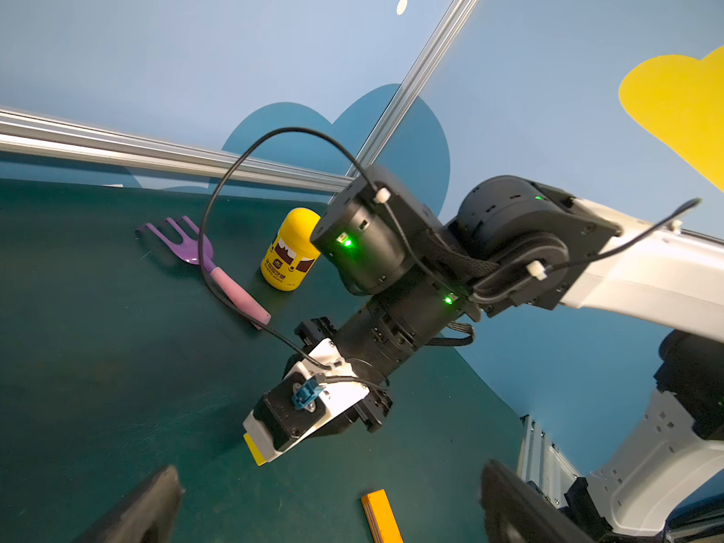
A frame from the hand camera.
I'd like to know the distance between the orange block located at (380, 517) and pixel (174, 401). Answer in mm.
247 millimeters.
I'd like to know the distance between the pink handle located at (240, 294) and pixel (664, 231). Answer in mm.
398 millimeters.
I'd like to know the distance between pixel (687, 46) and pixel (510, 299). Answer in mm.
609 millimeters.
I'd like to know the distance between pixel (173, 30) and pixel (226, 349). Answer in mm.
360 millimeters.
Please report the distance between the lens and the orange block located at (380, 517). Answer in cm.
32.0 centimeters.
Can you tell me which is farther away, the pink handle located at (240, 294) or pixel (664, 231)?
The pink handle located at (240, 294).
